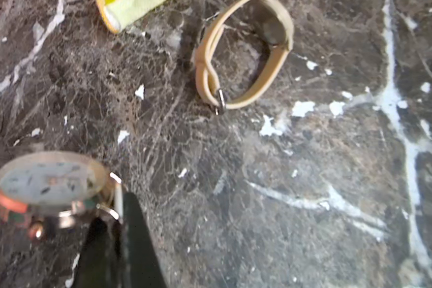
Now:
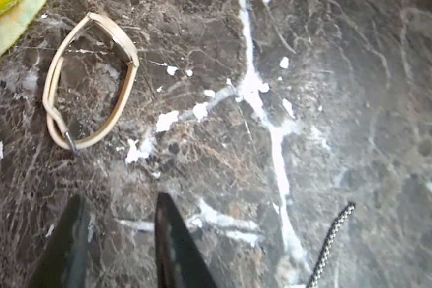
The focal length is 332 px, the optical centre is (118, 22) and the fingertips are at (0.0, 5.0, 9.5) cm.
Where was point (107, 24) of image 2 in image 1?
[274, 4]
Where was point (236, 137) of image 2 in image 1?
[371, 140]
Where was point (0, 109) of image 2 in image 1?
[143, 56]
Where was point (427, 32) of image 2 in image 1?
out of view
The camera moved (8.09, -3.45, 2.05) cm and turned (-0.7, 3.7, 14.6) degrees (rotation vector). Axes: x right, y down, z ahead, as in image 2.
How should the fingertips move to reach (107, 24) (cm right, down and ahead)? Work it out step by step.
Same point in image 1: (274, 4)
Lens distortion: small
Corrected for the turn = (274, 4) rotated by (0.7, -3.7, -14.6) degrees = (239, -35)
Parallax in x = 239 - 107 = 132 px
Pixels from centre = 239 - 118 = 121 px
Depth = (focal length * move right - pixels from centre * move ahead) / parallax = (332 * 8.09 - 121 * 2.05) / 132 = (2685.88 - 248.05) / 132 = 2437.83 / 132 = 18.5 cm
Right of the camera = (x - centre x) * depth / focal length = (107 - 118) * 18.5 / 332 = -0.6 cm
Down from the camera = (y - centre y) * depth / focal length = (24 - 22) * 18.5 / 332 = 0.1 cm
Offset = (right, down, depth) - fingertips = (-0.6, 0.1, 18.5) - (0.0, 5.0, 9.5) = (-0.6, -4.9, 9.0) cm
Between the fingers? no
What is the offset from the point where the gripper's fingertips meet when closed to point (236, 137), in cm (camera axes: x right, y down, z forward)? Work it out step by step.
Same point in image 1: (371, 140)
Lens distortion: small
Corrected for the turn = (371, 140) rotated by (0.7, -3.7, -14.6) degrees = (358, 69)
Parallax in x = 358 - 236 = 122 px
Pixels from centre = 358 - 118 = 240 px
Depth = (focal length * move right - pixels from centre * move ahead) / parallax = (332 * 8.09 - 240 * 2.05) / 122 = (2685.88 - 492) / 122 = 2193.88 / 122 = 18.0 cm
Right of the camera ~ 6.4 cm
Down from the camera ~ 5.8 cm
Offset = (right, down, depth) - fingertips = (6.4, 5.8, 18.0) - (0.0, 5.0, 9.5) = (6.4, 0.8, 8.5) cm
Between the fingers? no
